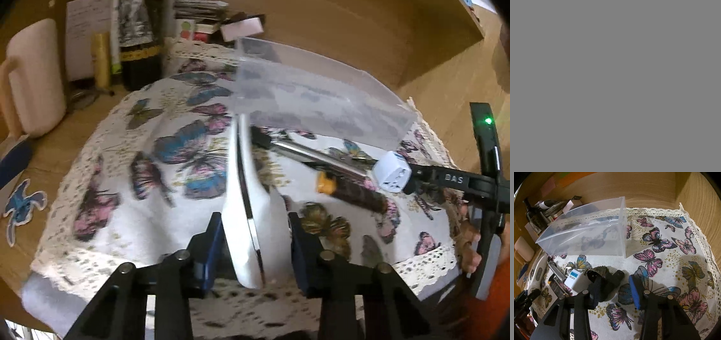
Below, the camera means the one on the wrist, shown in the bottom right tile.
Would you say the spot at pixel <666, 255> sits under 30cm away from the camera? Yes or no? yes
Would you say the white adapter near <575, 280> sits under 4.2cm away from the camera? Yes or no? no
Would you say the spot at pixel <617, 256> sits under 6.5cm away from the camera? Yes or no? no
